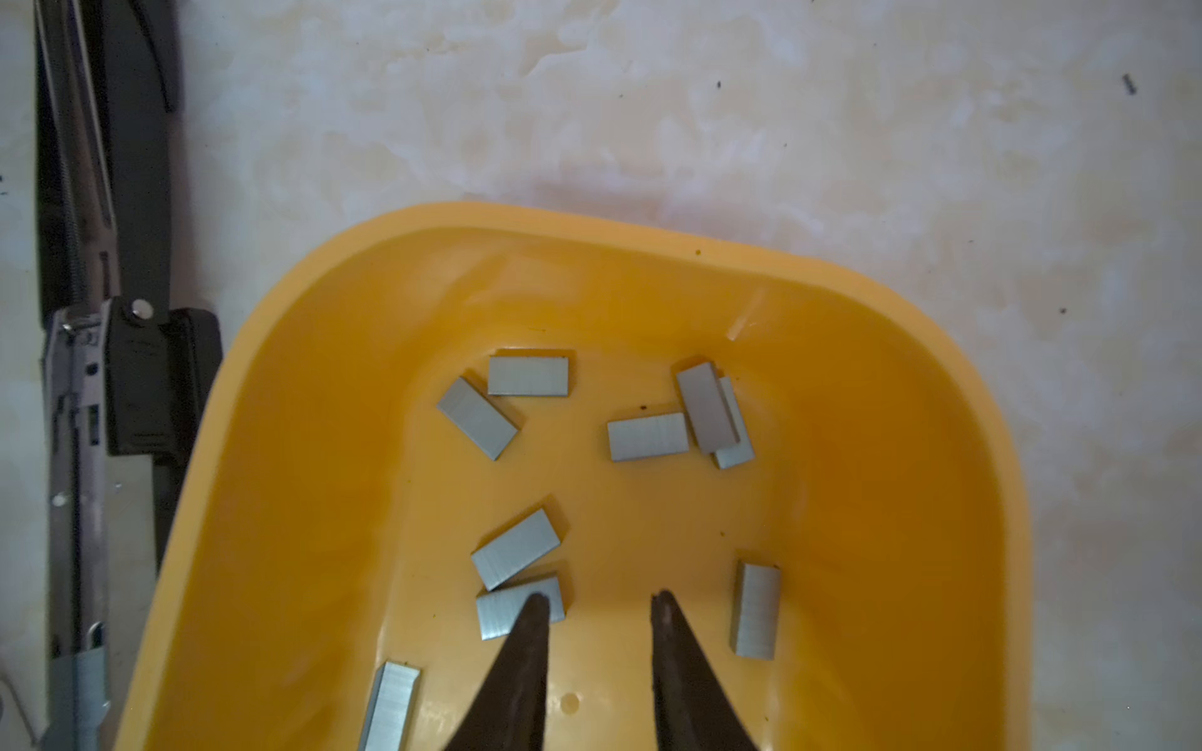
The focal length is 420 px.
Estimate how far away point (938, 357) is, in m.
0.087
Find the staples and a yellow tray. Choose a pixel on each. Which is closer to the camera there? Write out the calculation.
Staples: pixel (647, 437), depth ≈ 14.0 cm
Yellow tray: pixel (312, 417), depth ≈ 10.2 cm
Depths: 10.2 < 14.0
Closer to the camera: yellow tray
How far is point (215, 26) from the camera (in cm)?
16.5
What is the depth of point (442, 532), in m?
0.141
